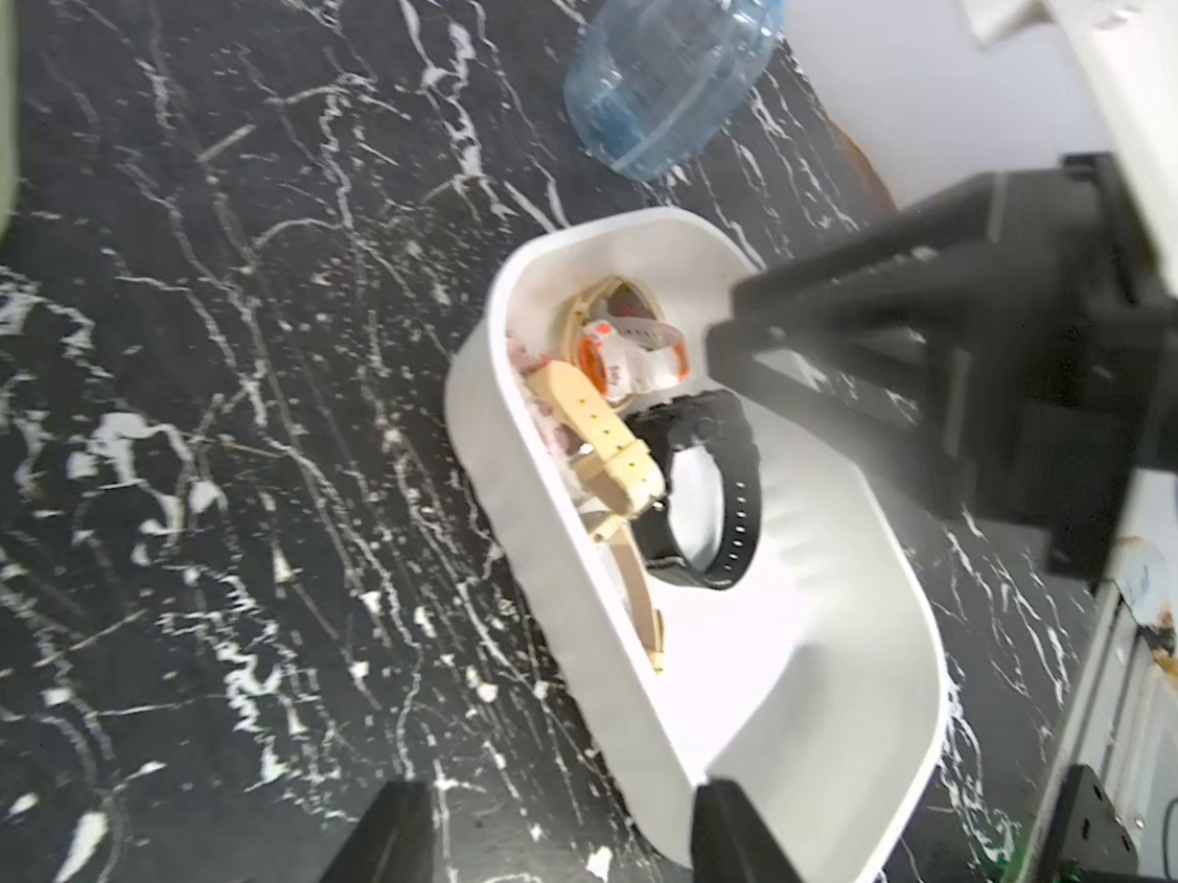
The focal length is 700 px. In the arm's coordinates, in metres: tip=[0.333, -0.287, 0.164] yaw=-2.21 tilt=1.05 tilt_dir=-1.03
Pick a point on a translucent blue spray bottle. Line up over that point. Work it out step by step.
Translucent blue spray bottle: at (672, 56)
Spot straight below the gripper: (286, 805)
Offset right in the picture ≈ 0.111 m
Offset up in the picture ≈ 0.301 m
Picture right, in the arm's axes = (cos(yaw), sin(yaw)) = (cos(-2.21), sin(-2.21)) = (-0.597, -0.803)
Picture up, in the arm's axes = (-sin(yaw), cos(yaw)) = (0.803, -0.597)
Move = offset right × picture right + offset up × picture up = 0.111 × (-0.597, -0.803) + 0.301 × (0.803, -0.597) = (0.175, -0.269) m
Goal = tip + move = (0.333, -0.287) + (0.175, -0.269) = (0.508, -0.556) m
Length of the move = √(0.175² + (-0.269)²) = 0.321 m
Lined up before moving (within 0.02 m)? 0.321 ≥ 0.02, so no
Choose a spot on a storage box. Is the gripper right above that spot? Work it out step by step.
Storage box: at (803, 676)
Spot straight below the gripper: (286, 805)
Offset right in the picture ≈ 0.232 m
Offset up in the picture ≈ 0.049 m
Picture right, in the arm's axes = (cos(yaw), sin(yaw)) = (cos(-2.21), sin(-2.21)) = (-0.597, -0.803)
Picture up, in the arm's axes = (-sin(yaw), cos(yaw)) = (0.803, -0.597)
Move = offset right × picture right + offset up × picture up = 0.232 × (-0.597, -0.803) + 0.049 × (0.803, -0.597) = (-0.099, -0.216) m
Goal = tip + move = (0.333, -0.287) + (-0.099, -0.216) = (0.234, -0.503) m
Length of the move = √((-0.099)² + (-0.216)²) = 0.238 m
Lined up (within 0.02 m)? 0.238 ≥ 0.02, so no
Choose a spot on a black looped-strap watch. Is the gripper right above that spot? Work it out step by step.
Black looped-strap watch: at (696, 427)
Spot straight below the gripper: (286, 805)
Offset right in the picture ≈ 0.136 m
Offset up in the picture ≈ 0.134 m
Picture right, in the arm's axes = (cos(yaw), sin(yaw)) = (cos(-2.21), sin(-2.21)) = (-0.597, -0.803)
Picture up, in the arm's axes = (-sin(yaw), cos(yaw)) = (0.803, -0.597)
Move = offset right × picture right + offset up × picture up = 0.136 × (-0.597, -0.803) + 0.134 × (0.803, -0.597) = (0.026, -0.189) m
Goal = tip + move = (0.333, -0.287) + (0.026, -0.189) = (0.359, -0.476) m
Length of the move = √(0.026² + (-0.189)²) = 0.191 m
Lined up (within 0.02 m)? 0.191 ≥ 0.02, so no
